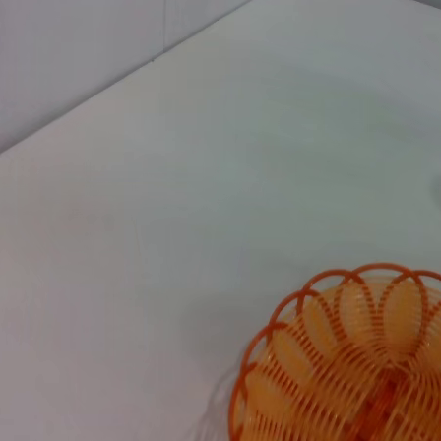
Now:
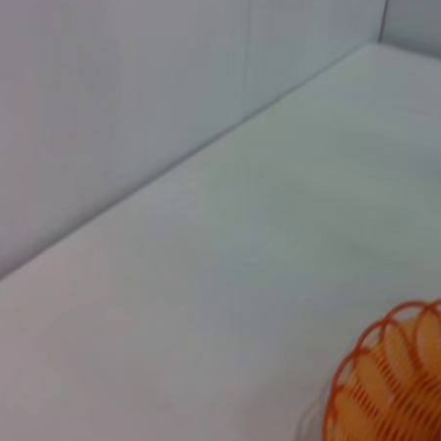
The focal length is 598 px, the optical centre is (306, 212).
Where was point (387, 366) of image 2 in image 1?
[307, 339]
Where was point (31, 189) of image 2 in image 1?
out of view
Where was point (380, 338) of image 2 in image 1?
[298, 310]
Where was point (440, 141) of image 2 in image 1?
[373, 82]
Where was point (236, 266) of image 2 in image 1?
[146, 226]
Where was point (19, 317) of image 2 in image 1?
out of view
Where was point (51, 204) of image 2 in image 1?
out of view
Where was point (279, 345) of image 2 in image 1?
[192, 315]
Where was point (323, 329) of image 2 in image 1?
[242, 295]
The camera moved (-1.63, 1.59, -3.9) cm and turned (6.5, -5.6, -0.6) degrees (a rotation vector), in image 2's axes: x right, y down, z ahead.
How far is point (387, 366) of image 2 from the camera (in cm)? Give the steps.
In image 1: (307, 339)
Lens distortion: small
With the camera's turn undone = (307, 339) rotated by (-6.5, 5.6, 0.6) degrees = (365, 413)
Shift in y = 413 − 366 = 47 px
Pixels from centre = 413 − 212 = 201 px
Depth = (focal length × move down − pixels from centre × move ahead) ÷ shift = (598 × 1.59 − 201 × (-3.9)) ÷ 47 = (950.82 − (-783.9)) ÷ 47 = 1734.72 ÷ 47 = 36.9 cm
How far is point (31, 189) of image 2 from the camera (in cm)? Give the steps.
In image 1: out of view, so can't triangulate
Estimated depth ≈ 43.8 cm
